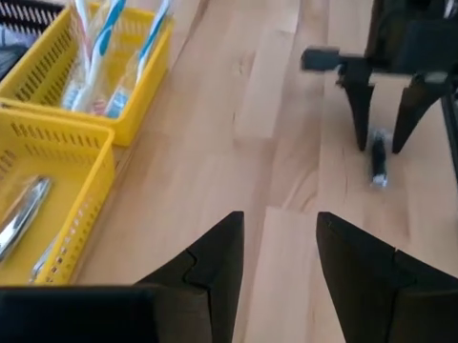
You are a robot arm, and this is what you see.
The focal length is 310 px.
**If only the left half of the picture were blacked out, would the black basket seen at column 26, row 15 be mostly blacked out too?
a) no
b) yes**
b) yes

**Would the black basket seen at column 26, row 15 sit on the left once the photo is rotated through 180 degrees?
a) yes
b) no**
b) no

